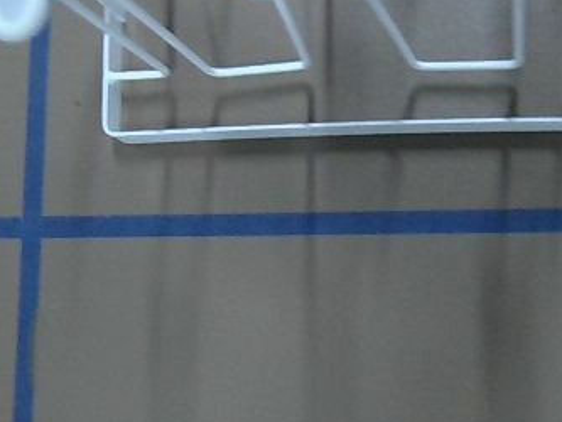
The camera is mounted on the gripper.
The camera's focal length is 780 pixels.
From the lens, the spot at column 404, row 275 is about 13 inches away.
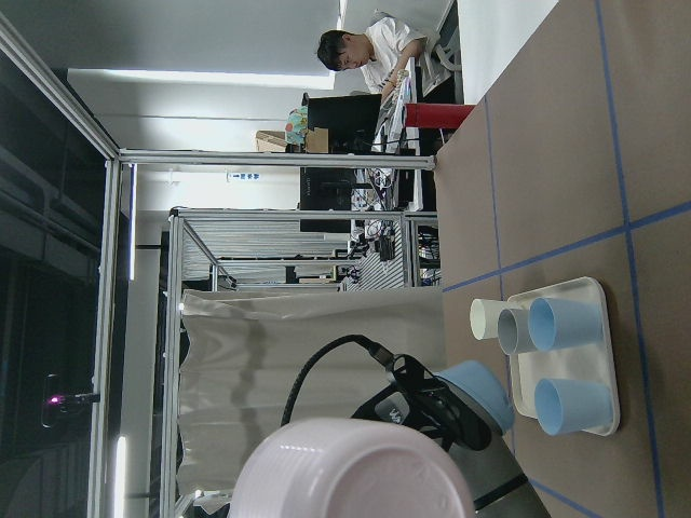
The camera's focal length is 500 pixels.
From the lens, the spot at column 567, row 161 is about 31 inches away.
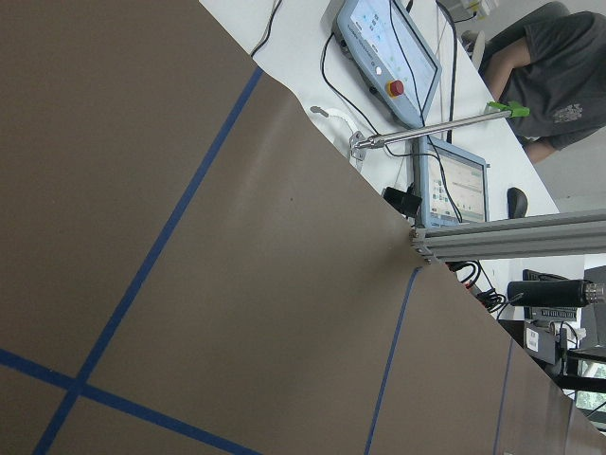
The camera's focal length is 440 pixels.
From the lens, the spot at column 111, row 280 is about 15 inches away.
